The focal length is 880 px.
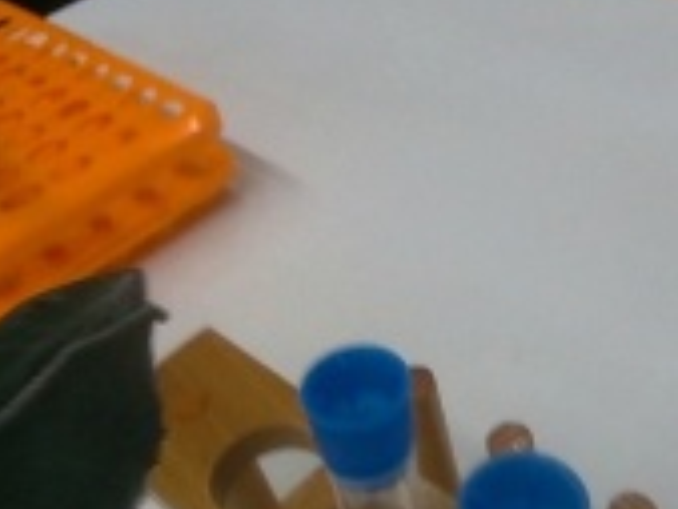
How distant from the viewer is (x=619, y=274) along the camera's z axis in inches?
11.95

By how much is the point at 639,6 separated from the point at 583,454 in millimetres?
285

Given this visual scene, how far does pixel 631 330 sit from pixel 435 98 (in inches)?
7.23

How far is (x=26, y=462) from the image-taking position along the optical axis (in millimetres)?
68

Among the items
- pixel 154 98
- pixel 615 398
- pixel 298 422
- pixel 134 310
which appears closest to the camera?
pixel 134 310

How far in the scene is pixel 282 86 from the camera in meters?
0.474

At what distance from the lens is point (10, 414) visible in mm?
67

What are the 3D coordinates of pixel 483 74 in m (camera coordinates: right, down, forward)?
(0.073, -0.090, 0.430)

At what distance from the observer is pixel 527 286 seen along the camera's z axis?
312mm

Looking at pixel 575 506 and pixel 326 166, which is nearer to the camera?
pixel 575 506

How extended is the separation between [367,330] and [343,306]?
1.8 centimetres

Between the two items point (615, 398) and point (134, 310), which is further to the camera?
point (615, 398)

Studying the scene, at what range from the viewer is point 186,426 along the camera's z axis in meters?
0.187

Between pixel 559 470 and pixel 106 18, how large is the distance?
557 mm

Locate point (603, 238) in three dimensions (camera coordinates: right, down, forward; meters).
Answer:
(0.100, -0.006, 0.320)

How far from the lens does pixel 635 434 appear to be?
25.2 cm

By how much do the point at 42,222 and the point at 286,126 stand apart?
0.140 meters

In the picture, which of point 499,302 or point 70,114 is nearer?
point 499,302

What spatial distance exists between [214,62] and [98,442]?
0.458 m

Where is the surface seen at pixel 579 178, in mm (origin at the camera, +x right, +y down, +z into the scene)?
(99, -31, 350)

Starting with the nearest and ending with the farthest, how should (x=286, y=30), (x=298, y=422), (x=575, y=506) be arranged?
(x=575, y=506) → (x=298, y=422) → (x=286, y=30)

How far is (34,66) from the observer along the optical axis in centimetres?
45.2

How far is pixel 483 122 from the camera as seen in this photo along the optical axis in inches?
15.73
